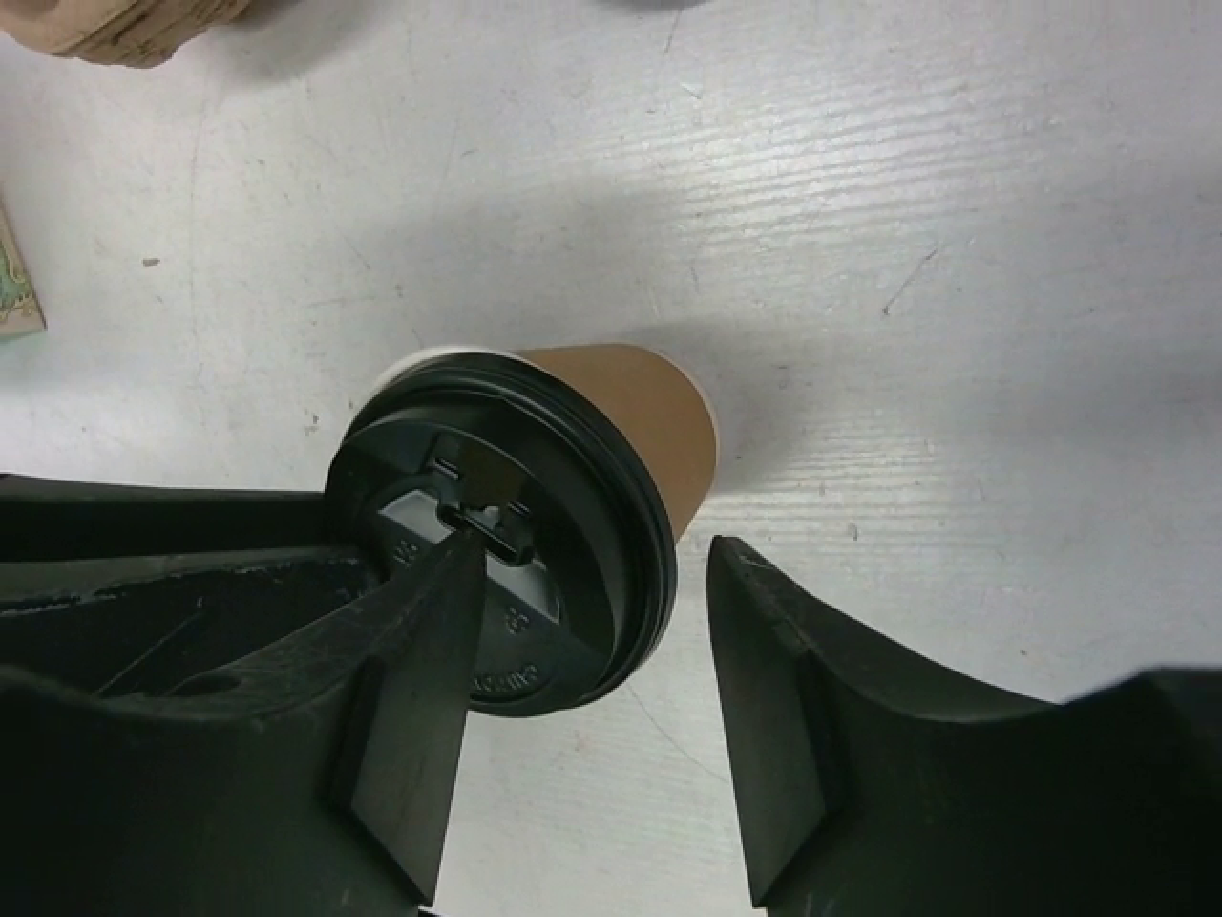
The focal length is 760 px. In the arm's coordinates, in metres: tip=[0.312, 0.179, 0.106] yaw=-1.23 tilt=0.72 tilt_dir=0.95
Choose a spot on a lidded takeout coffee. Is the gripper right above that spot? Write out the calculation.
Lidded takeout coffee: at (526, 545)
Spot straight below the gripper: (592, 550)
Gap right in the picture ≈ -0.012 m
Gap up in the picture ≈ 0.001 m
Picture right, in the arm's axes = (cos(yaw), sin(yaw)) = (cos(-1.23), sin(-1.23)) = (0.334, -0.942)
Picture up, in the arm's axes = (-sin(yaw), cos(yaw)) = (0.942, 0.334)
Move = gap right × picture right + gap up × picture up = -0.012 × (0.334, -0.942) + 0.001 × (0.942, 0.334) = (-0.003, 0.012) m
Target = tip + move = (0.312, 0.179) + (-0.003, 0.012) = (0.309, 0.191) m
Length of the move = √((-0.003)² + 0.012²) = 0.012 m
Lined up (within 0.02 m)? 0.012 < 0.02, so yes
